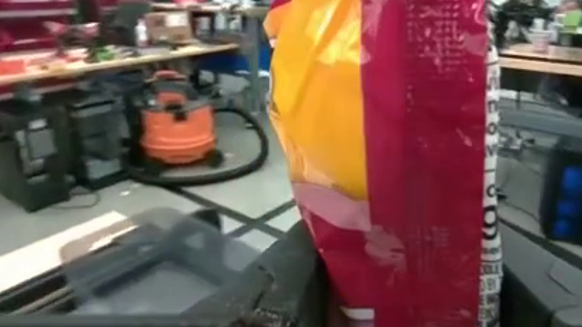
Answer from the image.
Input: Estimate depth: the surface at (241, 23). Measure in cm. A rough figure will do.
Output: around 356 cm
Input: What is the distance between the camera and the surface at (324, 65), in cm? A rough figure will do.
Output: around 6 cm
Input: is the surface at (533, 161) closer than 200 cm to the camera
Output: nope
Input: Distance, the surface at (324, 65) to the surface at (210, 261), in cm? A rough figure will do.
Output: around 52 cm
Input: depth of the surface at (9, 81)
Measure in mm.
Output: around 2474 mm
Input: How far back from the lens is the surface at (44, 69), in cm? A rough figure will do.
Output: around 259 cm
